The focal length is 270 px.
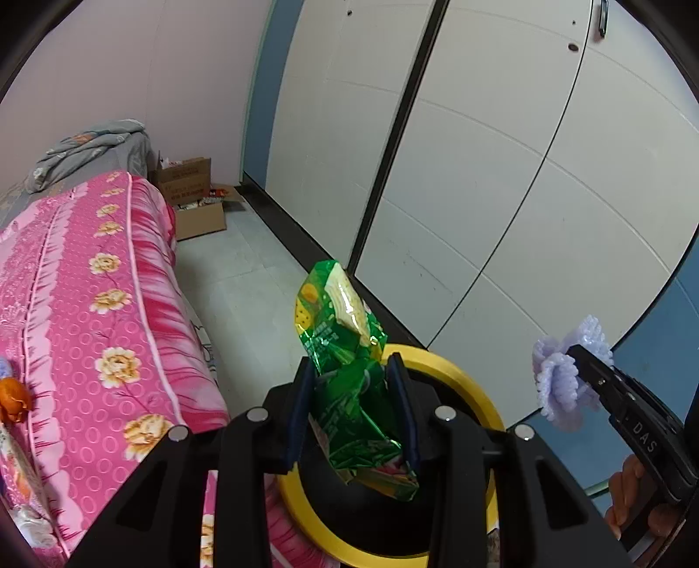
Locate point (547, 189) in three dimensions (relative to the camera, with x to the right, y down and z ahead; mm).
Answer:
(399, -218, 401)

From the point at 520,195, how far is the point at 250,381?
898mm

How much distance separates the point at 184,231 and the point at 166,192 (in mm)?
232

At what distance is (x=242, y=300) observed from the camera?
39.94 inches

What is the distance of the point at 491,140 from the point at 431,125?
166mm

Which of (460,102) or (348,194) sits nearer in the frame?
(460,102)

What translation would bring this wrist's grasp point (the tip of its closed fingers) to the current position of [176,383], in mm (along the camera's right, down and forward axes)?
(-165, 48, 78)

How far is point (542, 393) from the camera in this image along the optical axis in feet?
0.435

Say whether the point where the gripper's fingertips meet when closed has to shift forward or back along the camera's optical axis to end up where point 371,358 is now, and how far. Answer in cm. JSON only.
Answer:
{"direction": "back", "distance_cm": 2.6}

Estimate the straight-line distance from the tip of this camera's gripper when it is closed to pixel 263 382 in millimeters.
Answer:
762

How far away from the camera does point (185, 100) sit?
94.2 centimetres

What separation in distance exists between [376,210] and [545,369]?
0.721m

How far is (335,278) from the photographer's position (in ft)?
0.395

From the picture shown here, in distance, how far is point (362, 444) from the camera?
3.34 inches

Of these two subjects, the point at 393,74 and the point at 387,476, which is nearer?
the point at 387,476

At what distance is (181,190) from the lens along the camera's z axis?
107.9 centimetres

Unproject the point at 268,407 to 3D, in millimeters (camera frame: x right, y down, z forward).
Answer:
(-27, 36, 80)

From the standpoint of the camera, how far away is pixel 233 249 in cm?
121.6

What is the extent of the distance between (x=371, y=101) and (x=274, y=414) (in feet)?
2.767

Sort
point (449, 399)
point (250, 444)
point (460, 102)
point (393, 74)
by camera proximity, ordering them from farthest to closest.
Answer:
point (393, 74) > point (460, 102) > point (449, 399) > point (250, 444)

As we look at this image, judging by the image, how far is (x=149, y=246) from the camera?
33.0 centimetres

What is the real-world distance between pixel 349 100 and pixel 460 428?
0.925 metres

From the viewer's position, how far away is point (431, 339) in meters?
0.775

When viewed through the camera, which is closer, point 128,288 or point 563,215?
point 128,288

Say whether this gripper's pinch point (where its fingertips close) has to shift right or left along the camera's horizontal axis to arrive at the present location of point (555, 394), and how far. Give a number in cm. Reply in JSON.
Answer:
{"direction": "right", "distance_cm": 13.5}

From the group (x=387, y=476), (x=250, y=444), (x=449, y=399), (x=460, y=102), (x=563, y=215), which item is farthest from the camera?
(x=460, y=102)

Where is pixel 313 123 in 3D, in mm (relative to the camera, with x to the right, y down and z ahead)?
(-138, -660, 860)
